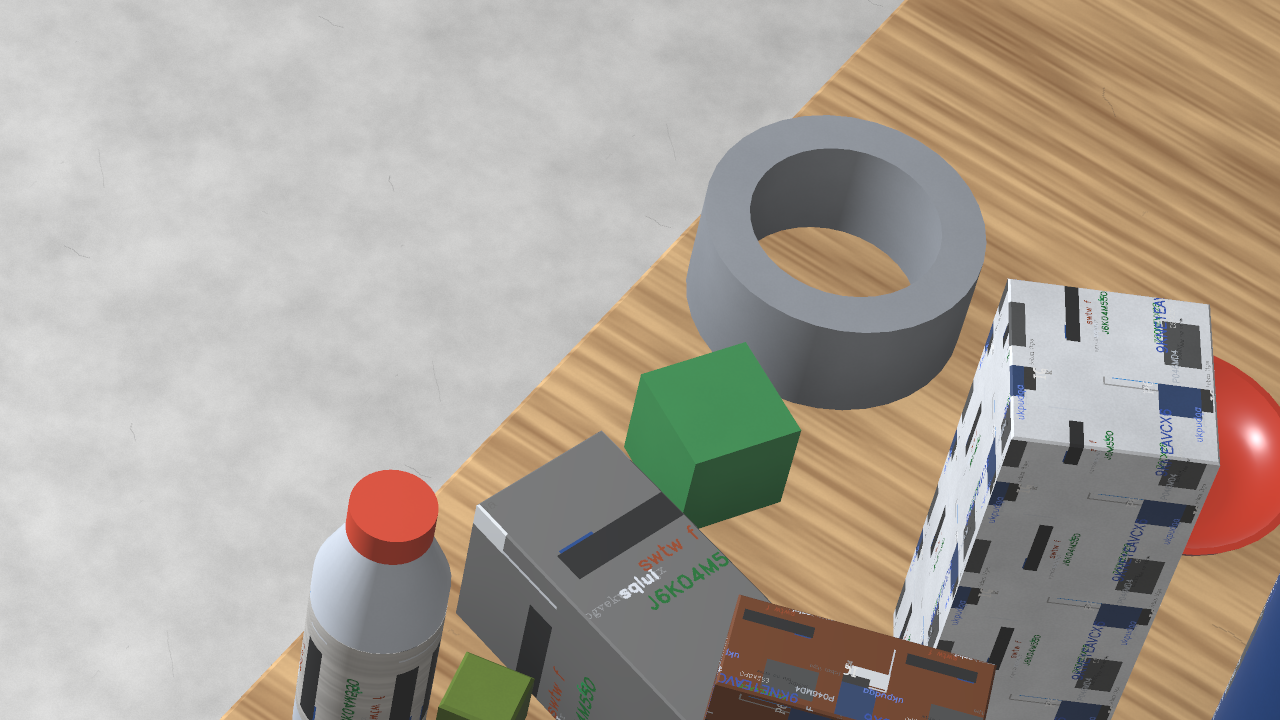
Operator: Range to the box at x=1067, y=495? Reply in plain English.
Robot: Approximately 1.31 meters.
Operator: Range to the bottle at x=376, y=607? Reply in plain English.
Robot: Approximately 1.33 meters.
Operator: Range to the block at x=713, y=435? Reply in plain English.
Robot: Approximately 1.46 meters.
